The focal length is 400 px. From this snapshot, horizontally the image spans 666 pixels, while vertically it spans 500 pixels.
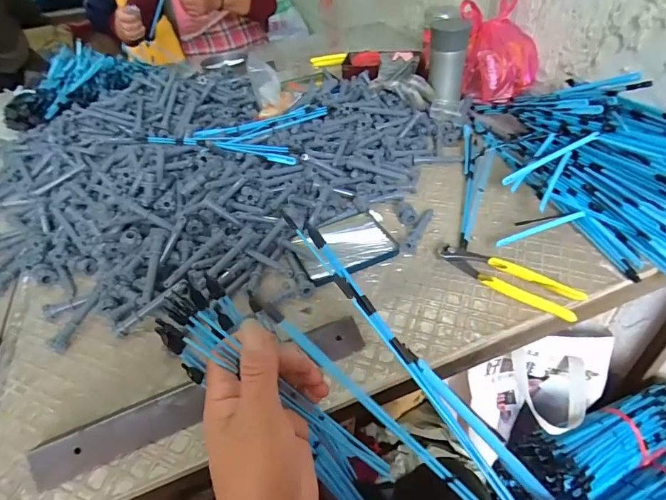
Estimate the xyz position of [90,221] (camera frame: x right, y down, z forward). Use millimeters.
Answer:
(-344, -40, 573)

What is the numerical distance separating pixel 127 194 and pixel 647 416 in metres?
0.932

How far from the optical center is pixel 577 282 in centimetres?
47.4

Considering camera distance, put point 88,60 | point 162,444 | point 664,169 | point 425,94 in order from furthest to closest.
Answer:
point 88,60
point 425,94
point 664,169
point 162,444

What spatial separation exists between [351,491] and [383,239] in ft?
0.999

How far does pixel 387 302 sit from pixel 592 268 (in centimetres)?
25.0

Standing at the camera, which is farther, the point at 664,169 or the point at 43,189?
the point at 43,189

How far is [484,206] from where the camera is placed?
59.1cm

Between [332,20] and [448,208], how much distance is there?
4.449 feet

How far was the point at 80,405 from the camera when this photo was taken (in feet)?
1.347

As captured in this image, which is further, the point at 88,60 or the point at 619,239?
the point at 88,60

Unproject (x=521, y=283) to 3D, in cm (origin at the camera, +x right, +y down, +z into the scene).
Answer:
(22.3, 3.9, 47.8)

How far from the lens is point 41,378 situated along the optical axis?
439 mm

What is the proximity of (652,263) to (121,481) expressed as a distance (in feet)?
1.995

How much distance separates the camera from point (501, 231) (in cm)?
55.2

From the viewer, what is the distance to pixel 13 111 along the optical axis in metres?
0.883

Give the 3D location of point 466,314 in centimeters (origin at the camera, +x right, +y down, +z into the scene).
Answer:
(15.0, 7.2, 45.3)

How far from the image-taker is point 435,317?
45.5cm

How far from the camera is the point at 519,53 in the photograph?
0.800 metres

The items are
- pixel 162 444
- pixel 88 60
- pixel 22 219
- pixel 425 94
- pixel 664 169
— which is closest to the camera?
pixel 162 444

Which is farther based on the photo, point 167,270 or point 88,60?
point 88,60

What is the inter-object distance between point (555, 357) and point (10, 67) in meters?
2.140

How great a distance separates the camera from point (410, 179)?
25.37 inches
